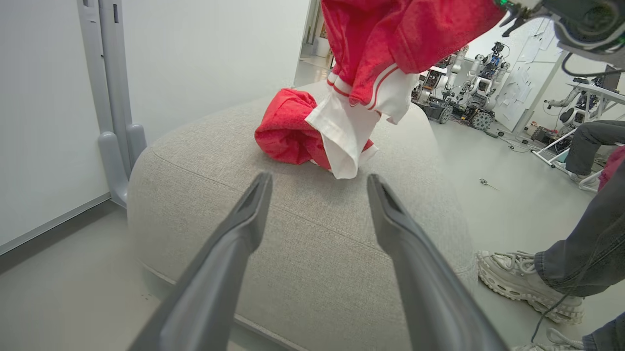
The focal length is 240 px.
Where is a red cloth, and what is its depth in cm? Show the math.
Pixel: (289, 140)
Endpoints: (290, 162), (301, 91)
Apparent size = sqrt((301 - 290)^2 + (162 - 91)^2) = 72 px
True size ≈ 10.0 cm
Depth = focal length * true size / apparent size = 240 * 10.0 / 72 = 33.3 cm
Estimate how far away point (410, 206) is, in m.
0.336
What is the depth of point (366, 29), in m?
0.229
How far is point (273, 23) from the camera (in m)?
0.991
